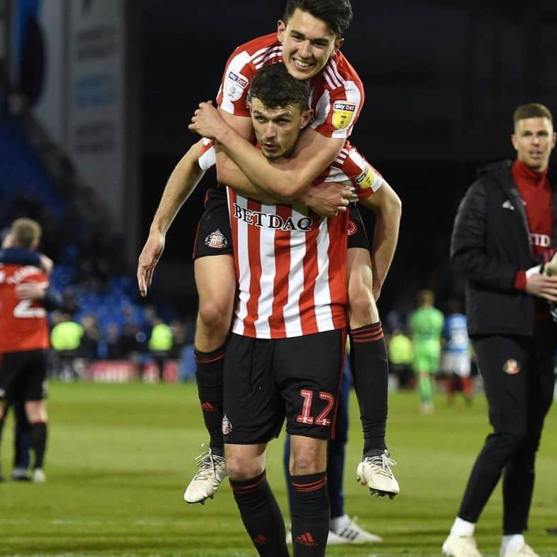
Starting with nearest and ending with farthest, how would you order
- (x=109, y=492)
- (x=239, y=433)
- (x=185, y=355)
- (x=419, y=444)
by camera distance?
1. (x=239, y=433)
2. (x=109, y=492)
3. (x=419, y=444)
4. (x=185, y=355)

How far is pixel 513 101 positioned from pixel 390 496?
6456 cm

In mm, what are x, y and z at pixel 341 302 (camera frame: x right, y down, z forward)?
(228, 87, 10139)

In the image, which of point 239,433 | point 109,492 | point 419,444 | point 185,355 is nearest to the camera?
point 239,433

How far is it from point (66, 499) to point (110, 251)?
54.8m

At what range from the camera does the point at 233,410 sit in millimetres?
10071

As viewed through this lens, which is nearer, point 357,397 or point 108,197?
point 357,397

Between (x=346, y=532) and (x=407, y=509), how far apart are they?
13.1 ft

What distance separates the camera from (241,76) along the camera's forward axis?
10063mm

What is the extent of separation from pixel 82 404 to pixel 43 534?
1222 inches

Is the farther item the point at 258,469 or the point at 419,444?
the point at 419,444

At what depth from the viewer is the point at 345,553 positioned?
15.5 metres

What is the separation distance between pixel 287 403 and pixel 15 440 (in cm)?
1538

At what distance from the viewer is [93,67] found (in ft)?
254

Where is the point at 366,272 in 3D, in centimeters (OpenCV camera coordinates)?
(33, -2, 1034)

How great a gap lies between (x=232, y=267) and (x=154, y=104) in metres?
69.5

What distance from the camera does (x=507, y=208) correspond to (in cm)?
1442

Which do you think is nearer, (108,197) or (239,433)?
(239,433)

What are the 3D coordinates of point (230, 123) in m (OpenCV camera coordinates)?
(-0.18, -0.56, 10.12)

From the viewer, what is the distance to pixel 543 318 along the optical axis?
14.3 m

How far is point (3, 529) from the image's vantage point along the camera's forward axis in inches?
691

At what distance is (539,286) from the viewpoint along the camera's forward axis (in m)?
13.8

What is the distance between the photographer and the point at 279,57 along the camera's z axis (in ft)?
33.3
